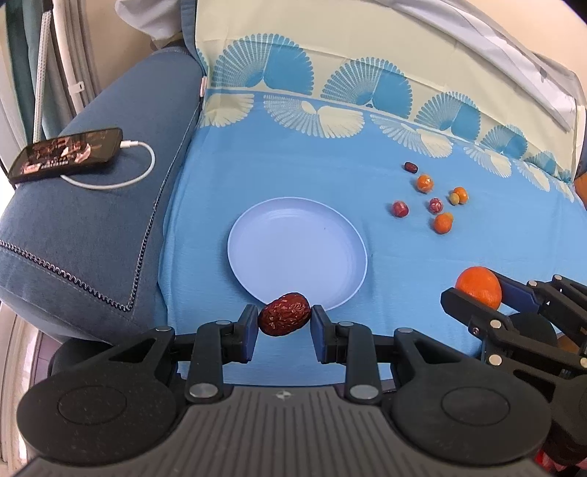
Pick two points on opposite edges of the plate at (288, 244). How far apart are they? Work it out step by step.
Real size ≈ 20.3 cm
Edge pixels: (227, 244), (366, 259)
Size in pixels = √((366 - 227)² + (259 - 244)²) = 140 px
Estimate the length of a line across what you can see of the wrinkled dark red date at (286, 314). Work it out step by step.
Real size ≈ 2.9 cm
Edge pixels: (260, 329), (308, 302)
Size in pixels = √((308 - 260)² + (329 - 302)²) = 55 px
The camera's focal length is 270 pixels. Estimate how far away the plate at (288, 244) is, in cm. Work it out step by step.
Depth = focal length × real size / size in pixels = 270 × 20.3 / 140 = 39.1 cm
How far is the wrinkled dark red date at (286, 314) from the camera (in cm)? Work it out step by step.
Depth = focal length × real size / size in pixels = 270 × 2.9 / 55 = 14.2 cm
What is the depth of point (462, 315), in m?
0.142
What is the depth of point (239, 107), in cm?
63.9
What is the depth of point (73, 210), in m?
0.221
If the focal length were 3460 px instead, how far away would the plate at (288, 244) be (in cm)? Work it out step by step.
Depth = focal length × real size / size in pixels = 3460 × 20.3 / 140 = 501.7 cm
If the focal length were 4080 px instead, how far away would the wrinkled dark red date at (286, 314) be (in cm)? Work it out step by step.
Depth = focal length × real size / size in pixels = 4080 × 2.9 / 55 = 215.1 cm
